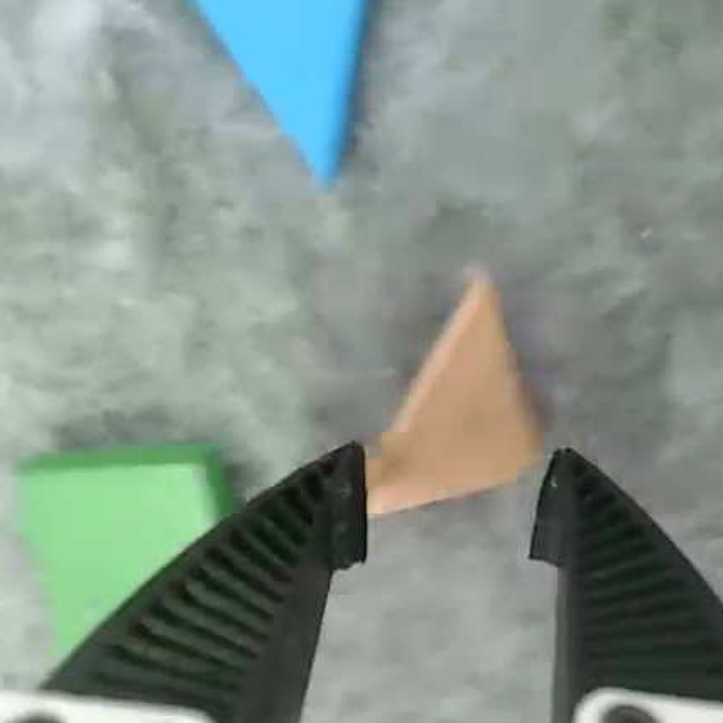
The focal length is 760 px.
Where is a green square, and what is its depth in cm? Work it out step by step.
Pixel: (114, 522)
Endpoints: (35, 560), (233, 505)
Span in the image = sqrt((233 - 35)^2 + (560 - 505)^2) = 205 px
True span ≈ 3.6 cm
Distance = focal length * true span / span in the image = 760 * 3.6 / 205 = 13.3 cm
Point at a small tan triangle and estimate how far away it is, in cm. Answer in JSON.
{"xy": [460, 411], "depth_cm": 12.2}
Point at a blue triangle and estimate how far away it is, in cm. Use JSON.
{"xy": [293, 32], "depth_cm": 10.8}
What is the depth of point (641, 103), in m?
0.12
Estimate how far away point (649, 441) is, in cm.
12.8
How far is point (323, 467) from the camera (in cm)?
11.8
